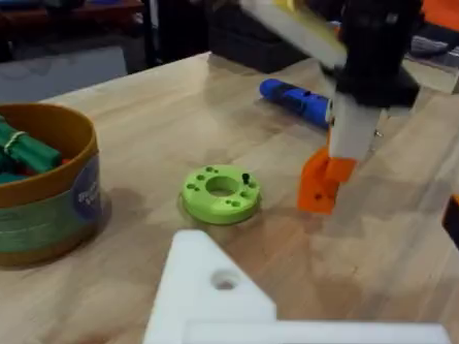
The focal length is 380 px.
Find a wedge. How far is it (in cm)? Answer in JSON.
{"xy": [319, 182], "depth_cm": 38.4}
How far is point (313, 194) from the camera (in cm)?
39.5
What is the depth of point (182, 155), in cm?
50.2
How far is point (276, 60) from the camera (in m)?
0.768
